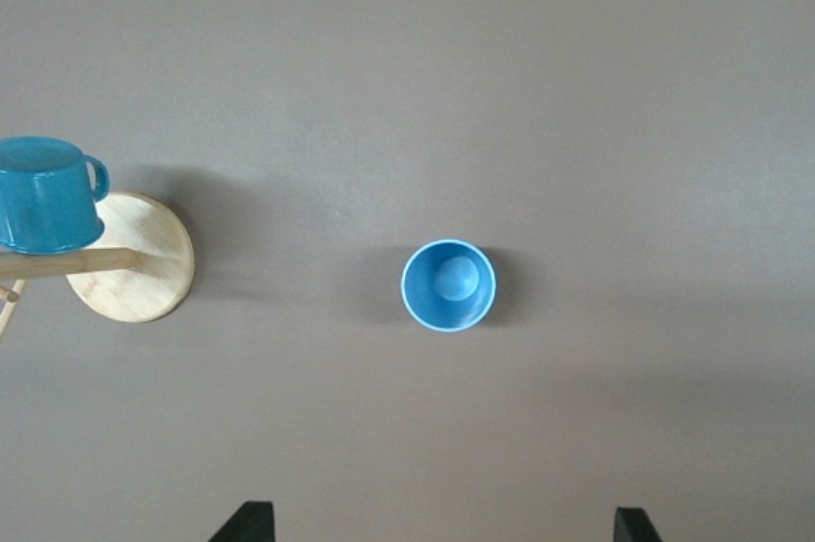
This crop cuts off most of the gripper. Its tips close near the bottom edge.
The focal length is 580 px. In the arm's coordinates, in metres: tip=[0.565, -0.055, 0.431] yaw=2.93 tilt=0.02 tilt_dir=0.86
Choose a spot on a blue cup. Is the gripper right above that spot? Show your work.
Blue cup: at (51, 189)
Going straight down, the gripper lands at: (476, 337)
Offset right in the image ≈ -0.312 m
Offset up in the image ≈ 0.140 m
Image right, in the arm's axes = (cos(yaw), sin(yaw)) = (cos(2.93), sin(2.93)) = (-0.978, 0.210)
Image up, in the arm's axes = (-sin(yaw), cos(yaw)) = (-0.210, -0.978)
Move = offset right × image right + offset up × image up = -0.312 × (-0.978, 0.210) + 0.140 × (-0.210, -0.978) = (0.276, -0.202) m
New position = tip + move = (0.565, -0.055) + (0.276, -0.202) = (0.841, -0.257) m
Length of the move = √(0.276² + (-0.202)²) = 0.342 m
Lined up (within 0.02 m)? 0.342 ≥ 0.02, so no
